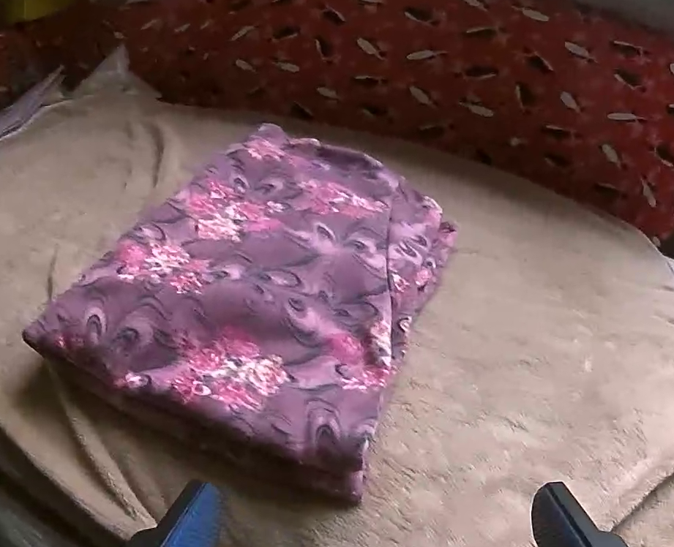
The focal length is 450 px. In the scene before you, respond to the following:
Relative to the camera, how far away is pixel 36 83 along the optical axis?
0.75 meters

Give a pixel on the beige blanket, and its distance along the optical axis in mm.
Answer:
[548,373], 271 mm

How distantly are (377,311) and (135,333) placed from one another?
12.1cm

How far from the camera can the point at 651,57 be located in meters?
0.45

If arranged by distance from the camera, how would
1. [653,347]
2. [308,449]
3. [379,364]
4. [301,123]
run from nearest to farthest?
[308,449]
[379,364]
[653,347]
[301,123]

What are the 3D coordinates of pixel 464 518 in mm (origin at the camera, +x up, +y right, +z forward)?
(-115, 60, 186)

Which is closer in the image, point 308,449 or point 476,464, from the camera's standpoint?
point 308,449

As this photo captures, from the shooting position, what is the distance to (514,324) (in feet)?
1.03

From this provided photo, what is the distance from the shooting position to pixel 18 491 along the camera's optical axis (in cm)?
18.0

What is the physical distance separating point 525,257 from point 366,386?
26.4cm

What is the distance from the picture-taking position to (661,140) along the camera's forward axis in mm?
499

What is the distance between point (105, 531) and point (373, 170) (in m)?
0.29

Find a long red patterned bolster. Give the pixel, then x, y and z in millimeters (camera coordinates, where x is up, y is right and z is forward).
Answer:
(437, 74), at (291, 136, 594)

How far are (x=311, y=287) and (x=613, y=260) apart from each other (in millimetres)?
350

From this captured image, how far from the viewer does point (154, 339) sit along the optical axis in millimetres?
201

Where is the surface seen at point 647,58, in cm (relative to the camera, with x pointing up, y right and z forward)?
(31.8, 40.3, 45.8)

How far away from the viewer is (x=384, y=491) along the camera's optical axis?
7.67 inches

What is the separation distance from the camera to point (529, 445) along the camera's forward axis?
0.22 meters

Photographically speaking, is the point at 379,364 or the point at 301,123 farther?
the point at 301,123
